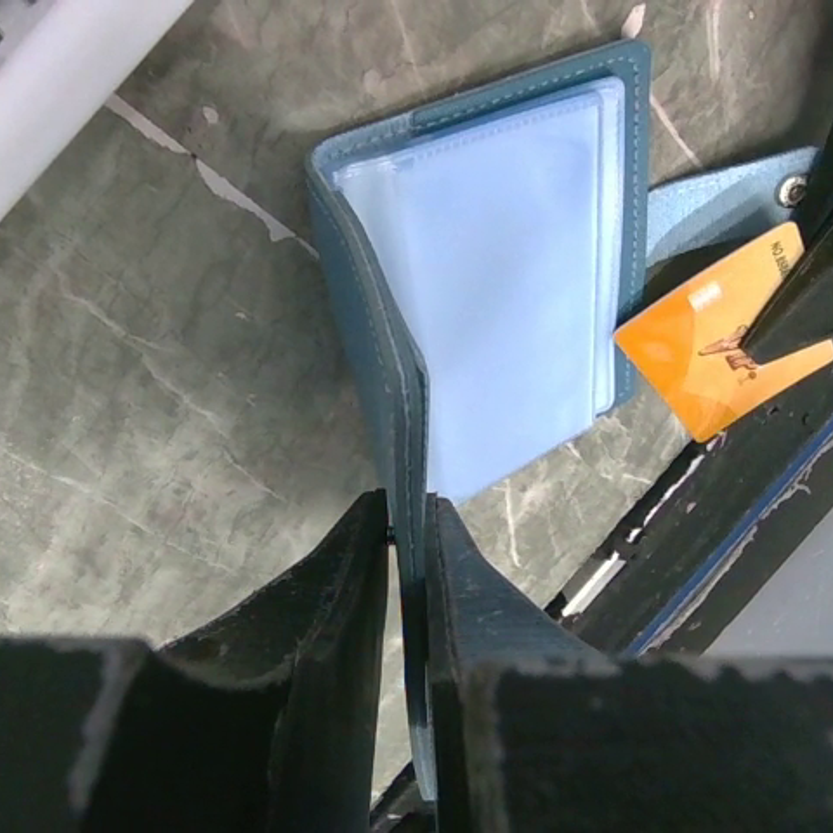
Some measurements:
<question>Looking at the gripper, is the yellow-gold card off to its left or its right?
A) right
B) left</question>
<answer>A) right</answer>
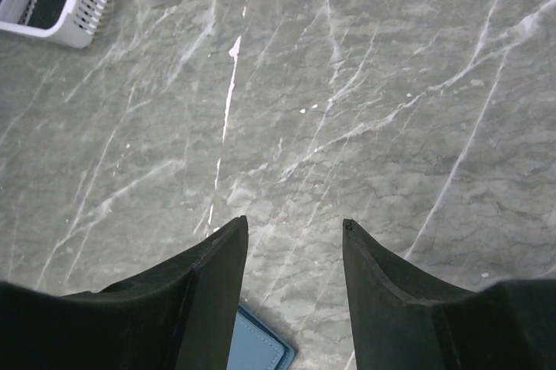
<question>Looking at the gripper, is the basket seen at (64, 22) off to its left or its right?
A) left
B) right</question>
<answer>A) left</answer>
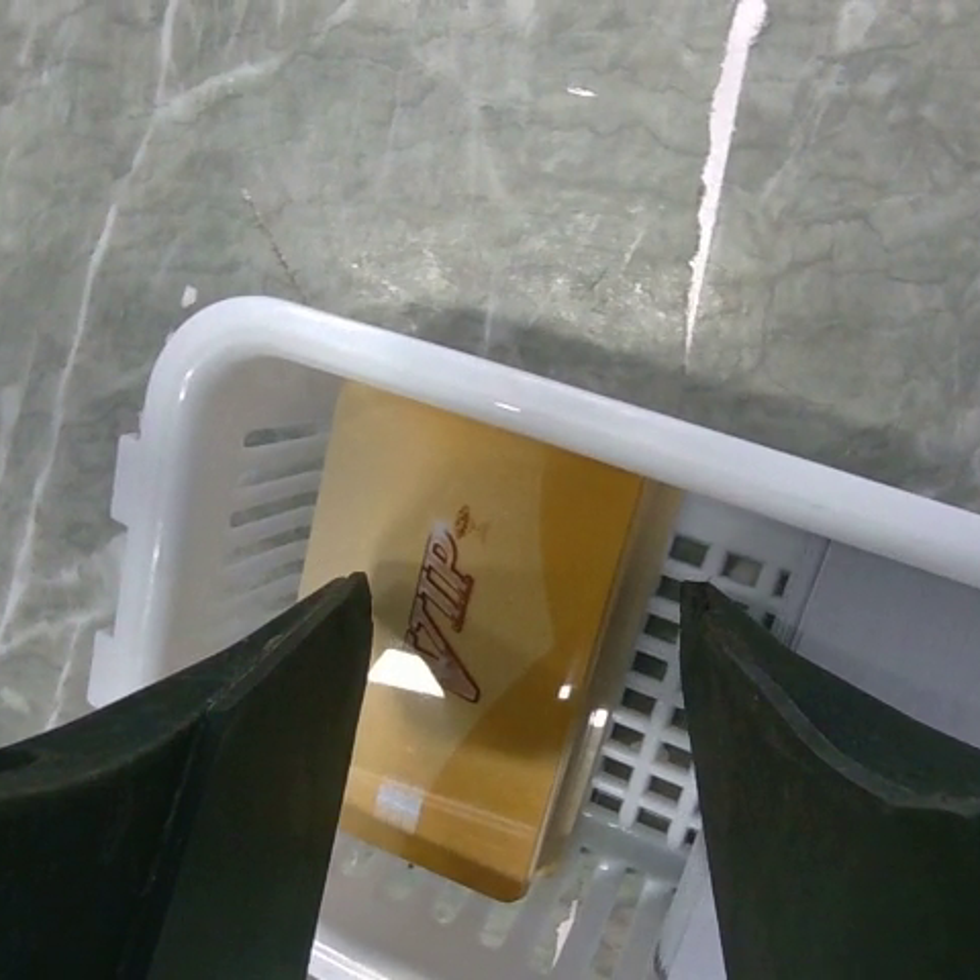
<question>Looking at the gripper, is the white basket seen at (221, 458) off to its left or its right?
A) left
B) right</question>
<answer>A) left</answer>
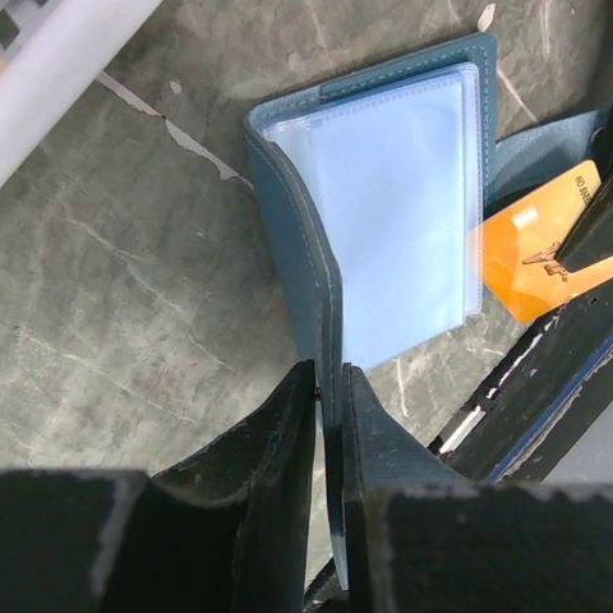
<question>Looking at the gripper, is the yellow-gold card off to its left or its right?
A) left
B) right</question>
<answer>B) right</answer>
